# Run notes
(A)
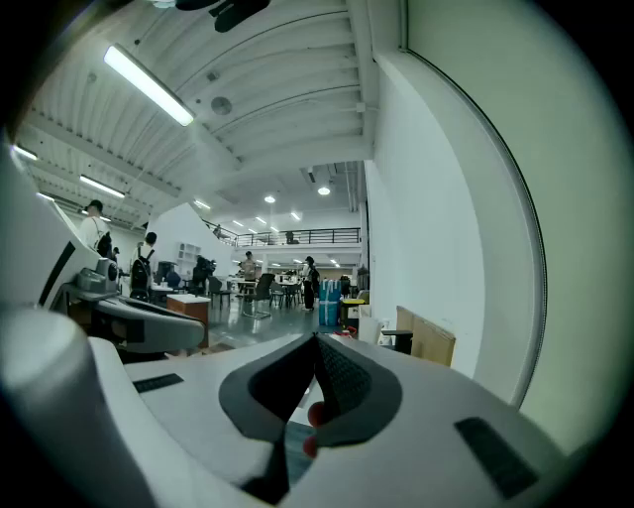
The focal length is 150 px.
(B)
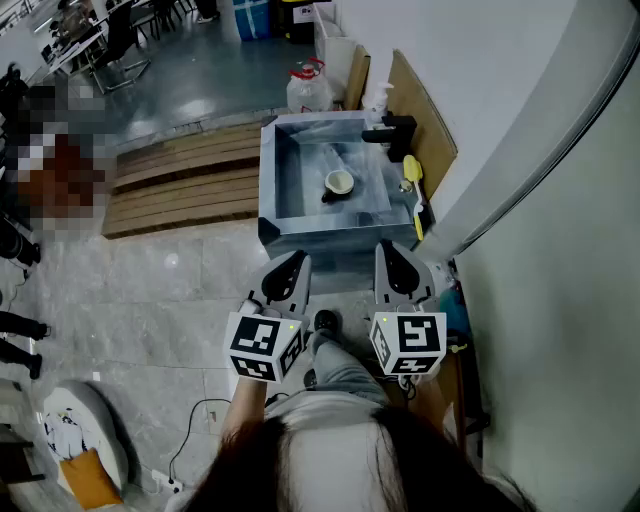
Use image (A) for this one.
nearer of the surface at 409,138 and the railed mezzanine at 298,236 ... The surface at 409,138
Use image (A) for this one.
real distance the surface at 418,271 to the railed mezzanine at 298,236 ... 486.8 cm
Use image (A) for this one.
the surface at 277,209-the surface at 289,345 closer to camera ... The surface at 289,345
